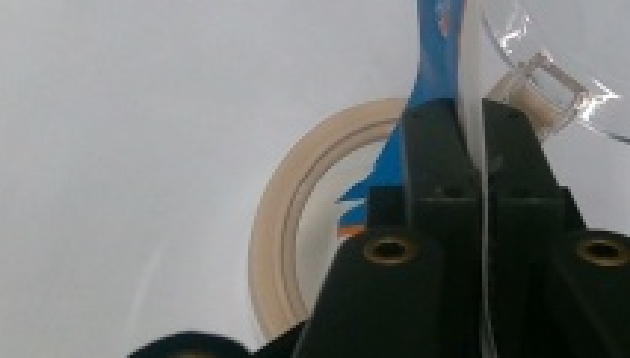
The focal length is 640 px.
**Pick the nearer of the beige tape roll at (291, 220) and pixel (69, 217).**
the beige tape roll at (291, 220)

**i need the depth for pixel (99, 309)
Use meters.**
0.230 meters

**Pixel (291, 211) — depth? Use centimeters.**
15.0 centimeters

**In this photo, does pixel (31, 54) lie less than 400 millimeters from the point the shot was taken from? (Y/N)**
Y

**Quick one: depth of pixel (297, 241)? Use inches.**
5.9 inches

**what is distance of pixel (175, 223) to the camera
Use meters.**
0.240 meters

